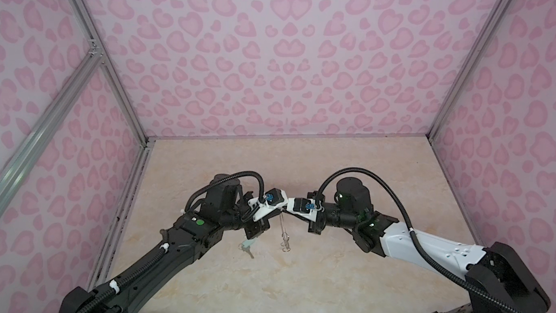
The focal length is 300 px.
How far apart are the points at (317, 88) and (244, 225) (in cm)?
62.4
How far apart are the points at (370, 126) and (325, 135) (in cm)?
18.2
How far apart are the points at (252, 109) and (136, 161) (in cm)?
51.7
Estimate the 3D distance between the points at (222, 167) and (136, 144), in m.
0.395
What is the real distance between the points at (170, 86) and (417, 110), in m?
0.934
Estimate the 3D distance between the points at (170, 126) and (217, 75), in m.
0.318
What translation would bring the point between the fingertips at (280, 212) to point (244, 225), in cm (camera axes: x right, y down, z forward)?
-8.4, 1.4, -9.4
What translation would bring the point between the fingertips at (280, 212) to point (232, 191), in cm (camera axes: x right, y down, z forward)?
-10.3, -6.8, -15.1
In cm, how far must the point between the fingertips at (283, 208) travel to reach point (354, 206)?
20.6
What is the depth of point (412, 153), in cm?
119.4
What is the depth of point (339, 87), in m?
1.098
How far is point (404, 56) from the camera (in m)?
1.010
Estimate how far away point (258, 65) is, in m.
1.032
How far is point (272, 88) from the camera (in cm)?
110.0
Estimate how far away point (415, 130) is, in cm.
126.1
